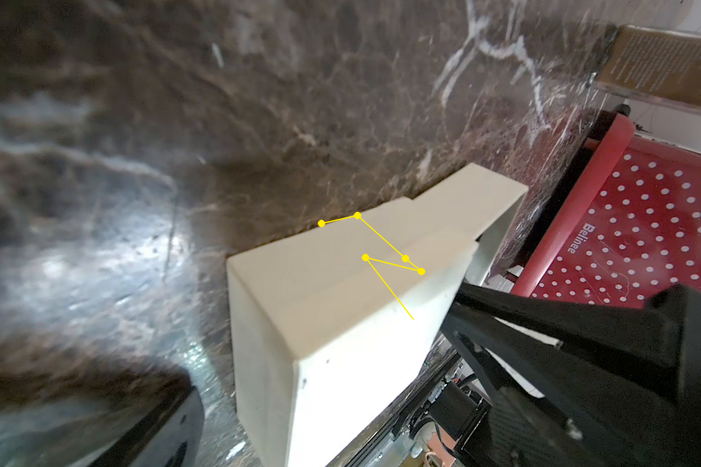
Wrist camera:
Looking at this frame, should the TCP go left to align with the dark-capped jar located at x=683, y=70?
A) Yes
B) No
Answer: B
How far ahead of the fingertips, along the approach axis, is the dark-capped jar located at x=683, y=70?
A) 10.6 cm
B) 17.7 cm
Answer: B
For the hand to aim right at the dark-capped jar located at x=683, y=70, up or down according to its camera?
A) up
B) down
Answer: A
